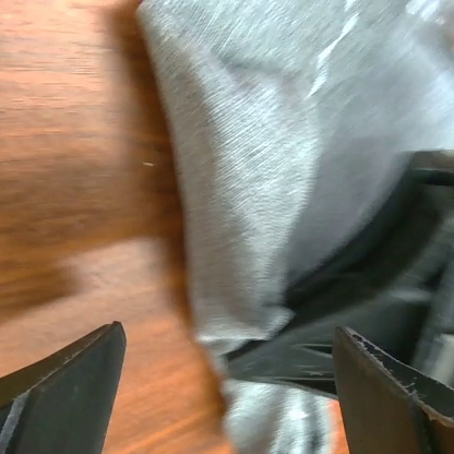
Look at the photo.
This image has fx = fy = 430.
Question: How far left or right of the fingertips is the cloth @ (254, 135)? A rough figure will do.
Answer: 0.01 metres to the right

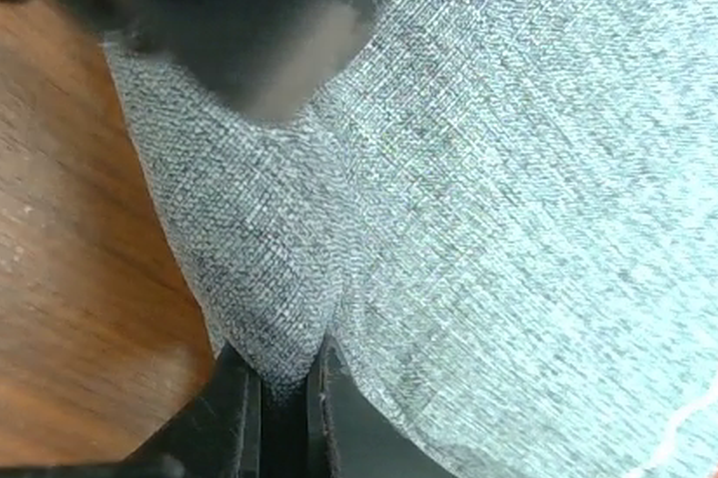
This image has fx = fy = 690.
Question: How far left or right of the fingertips is the cloth @ (550, 212)? A rough figure will do.
Answer: 0.07 metres to the right

